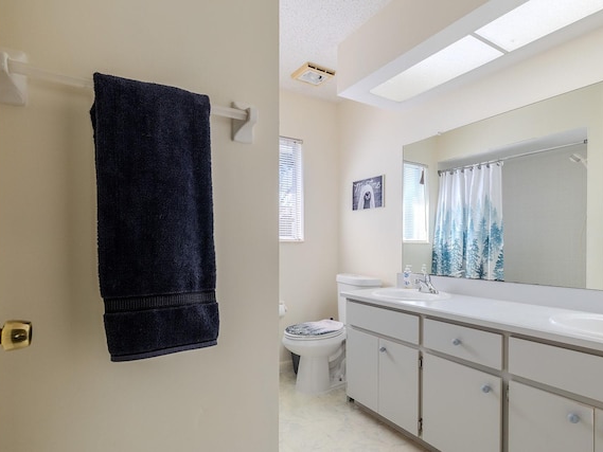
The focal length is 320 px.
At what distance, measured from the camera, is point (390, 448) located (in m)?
1.78

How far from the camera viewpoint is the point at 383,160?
273 centimetres

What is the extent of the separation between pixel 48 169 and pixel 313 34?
6.28 ft

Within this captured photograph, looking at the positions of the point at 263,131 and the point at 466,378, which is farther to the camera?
the point at 466,378

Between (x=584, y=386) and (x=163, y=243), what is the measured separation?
1.50 metres

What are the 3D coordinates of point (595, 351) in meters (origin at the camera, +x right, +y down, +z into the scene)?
(1.05, 0.45, 1.11)

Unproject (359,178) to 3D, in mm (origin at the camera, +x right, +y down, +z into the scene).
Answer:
(546, -444, 2966)

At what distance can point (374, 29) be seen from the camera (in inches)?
76.9

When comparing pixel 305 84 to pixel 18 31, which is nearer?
pixel 18 31

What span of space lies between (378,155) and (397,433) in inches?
81.3

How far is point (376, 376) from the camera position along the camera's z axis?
2.00m

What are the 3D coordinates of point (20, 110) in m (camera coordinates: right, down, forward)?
(-0.59, -0.24, 0.69)

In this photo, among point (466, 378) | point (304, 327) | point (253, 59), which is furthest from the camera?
point (304, 327)

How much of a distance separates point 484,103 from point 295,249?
1.83m

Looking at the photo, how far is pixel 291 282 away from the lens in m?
2.88

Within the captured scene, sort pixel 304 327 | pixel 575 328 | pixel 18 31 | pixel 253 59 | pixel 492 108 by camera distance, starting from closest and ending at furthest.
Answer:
pixel 18 31 < pixel 253 59 < pixel 575 328 < pixel 492 108 < pixel 304 327

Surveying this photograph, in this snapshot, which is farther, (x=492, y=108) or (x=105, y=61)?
(x=492, y=108)

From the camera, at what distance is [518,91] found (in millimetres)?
1856

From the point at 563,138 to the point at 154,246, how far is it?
2.05 m

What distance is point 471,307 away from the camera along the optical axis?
5.47 ft

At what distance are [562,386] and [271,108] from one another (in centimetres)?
147

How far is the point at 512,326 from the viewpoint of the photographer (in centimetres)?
132

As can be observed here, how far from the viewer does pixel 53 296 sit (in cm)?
70
